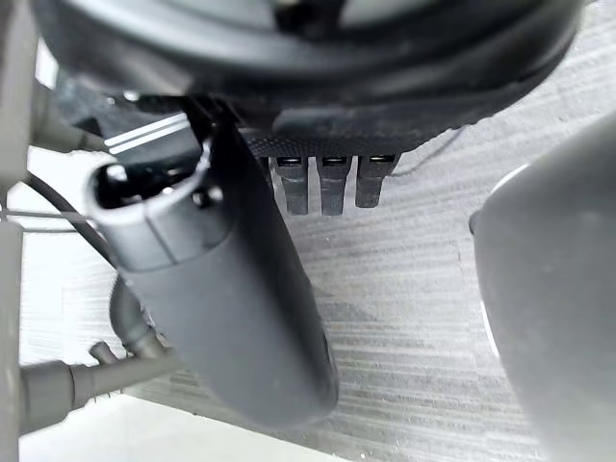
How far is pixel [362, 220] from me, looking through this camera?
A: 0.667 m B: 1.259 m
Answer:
A
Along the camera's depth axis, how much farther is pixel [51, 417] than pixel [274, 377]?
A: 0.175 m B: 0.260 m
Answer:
B
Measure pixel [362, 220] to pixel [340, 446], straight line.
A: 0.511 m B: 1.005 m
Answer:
A
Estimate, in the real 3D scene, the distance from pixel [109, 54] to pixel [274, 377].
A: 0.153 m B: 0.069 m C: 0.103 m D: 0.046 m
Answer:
B
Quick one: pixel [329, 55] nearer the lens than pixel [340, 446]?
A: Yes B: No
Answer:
A
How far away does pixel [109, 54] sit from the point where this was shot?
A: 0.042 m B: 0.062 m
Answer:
A
